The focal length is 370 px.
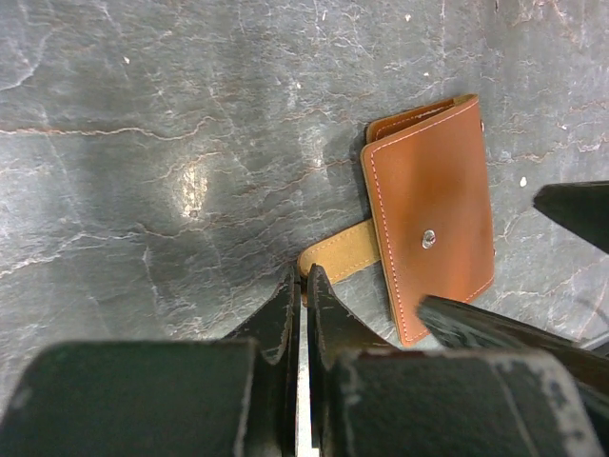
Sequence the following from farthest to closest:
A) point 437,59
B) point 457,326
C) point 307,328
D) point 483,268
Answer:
point 483,268 > point 437,59 > point 457,326 > point 307,328

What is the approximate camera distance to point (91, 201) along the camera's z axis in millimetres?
110

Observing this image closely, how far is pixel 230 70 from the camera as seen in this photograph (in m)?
0.124

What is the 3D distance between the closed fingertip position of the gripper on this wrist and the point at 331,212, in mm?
30

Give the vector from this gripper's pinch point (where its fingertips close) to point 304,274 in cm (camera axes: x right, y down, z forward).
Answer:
(0.0, -0.1, 0.3)

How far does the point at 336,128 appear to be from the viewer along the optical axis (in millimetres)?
151

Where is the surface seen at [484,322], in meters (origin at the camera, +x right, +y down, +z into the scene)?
(0.057, 0.030, 0.121)

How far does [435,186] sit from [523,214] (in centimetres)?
11.5

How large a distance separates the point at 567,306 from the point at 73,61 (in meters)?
0.374

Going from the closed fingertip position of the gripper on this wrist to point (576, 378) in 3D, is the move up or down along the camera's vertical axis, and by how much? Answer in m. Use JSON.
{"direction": "down", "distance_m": 0.018}

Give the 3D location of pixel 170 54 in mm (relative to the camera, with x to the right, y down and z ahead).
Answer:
(-43, -53, 113)

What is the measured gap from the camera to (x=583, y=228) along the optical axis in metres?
0.174

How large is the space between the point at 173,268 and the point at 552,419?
11.7cm

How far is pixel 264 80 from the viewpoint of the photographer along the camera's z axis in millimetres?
131

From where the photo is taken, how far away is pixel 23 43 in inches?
3.71

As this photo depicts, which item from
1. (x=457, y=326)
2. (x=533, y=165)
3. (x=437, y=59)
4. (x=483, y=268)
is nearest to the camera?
(x=457, y=326)

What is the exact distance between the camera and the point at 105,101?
10.6 cm

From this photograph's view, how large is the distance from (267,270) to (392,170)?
0.212 ft

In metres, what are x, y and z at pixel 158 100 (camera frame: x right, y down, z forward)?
(-0.047, -0.040, 0.114)

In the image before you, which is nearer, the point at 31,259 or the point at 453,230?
the point at 31,259

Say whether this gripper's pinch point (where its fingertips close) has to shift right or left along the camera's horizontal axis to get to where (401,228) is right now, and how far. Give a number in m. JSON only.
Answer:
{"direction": "right", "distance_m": 0.041}

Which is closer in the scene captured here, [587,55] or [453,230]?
[453,230]

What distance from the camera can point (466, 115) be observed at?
0.172 m

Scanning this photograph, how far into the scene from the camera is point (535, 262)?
26.7 cm

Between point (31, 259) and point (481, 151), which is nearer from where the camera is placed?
point (31, 259)

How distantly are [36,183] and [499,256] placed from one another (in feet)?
0.793

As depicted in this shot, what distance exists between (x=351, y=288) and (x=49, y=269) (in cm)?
11.7
